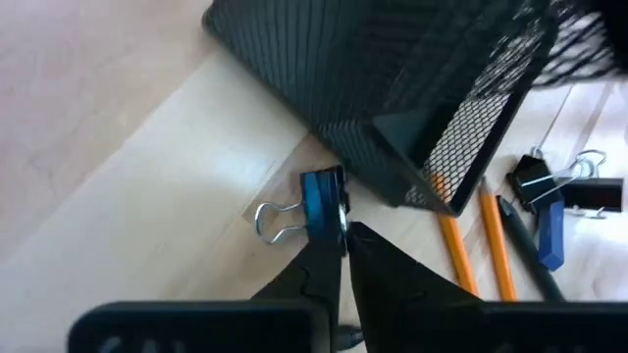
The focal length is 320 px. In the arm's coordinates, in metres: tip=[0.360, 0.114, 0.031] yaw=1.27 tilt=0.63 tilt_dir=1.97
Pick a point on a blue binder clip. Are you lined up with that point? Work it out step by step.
Blue binder clip: at (322, 204)
Going straight down, the gripper lands at: (314, 228)
Error right in the image ≈ -0.001 m
Error up in the image ≈ 0.011 m
Image right, in the arm's axes = (cos(yaw), sin(yaw)) = (cos(1.27), sin(1.27)) = (0.296, 0.955)
Image up, in the arm's axes = (-sin(yaw), cos(yaw)) = (-0.955, 0.296)
Move = error right × image right + error up × image up = -0.001 × (0.296, 0.955) + 0.011 × (-0.955, 0.296) = (-0.011, 0.002) m
New position = tip + move = (0.360, 0.114) + (-0.011, 0.002) = (0.349, 0.116) m
Length of the move = √((-0.011)² + 0.002²) = 0.011 m
Lined up (within 0.02 m)? 0.011 < 0.02, so yes
